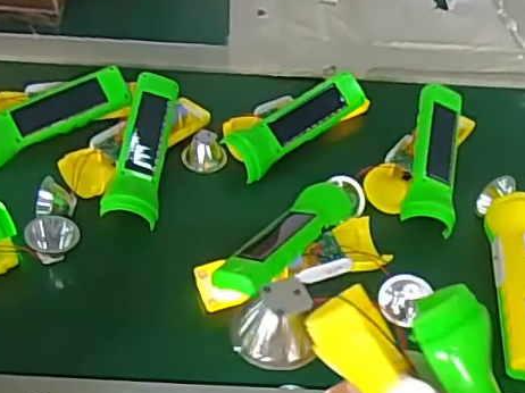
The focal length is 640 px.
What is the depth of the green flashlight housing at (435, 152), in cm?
62.1
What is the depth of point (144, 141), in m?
0.596
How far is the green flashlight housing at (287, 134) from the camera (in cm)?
65.2
